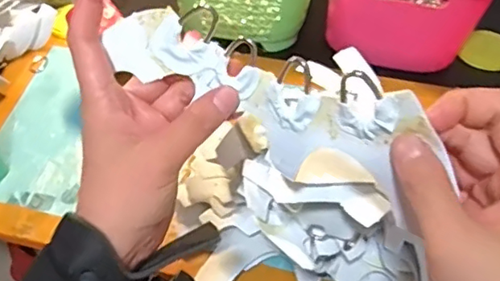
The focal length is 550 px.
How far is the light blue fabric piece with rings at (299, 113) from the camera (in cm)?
29.6
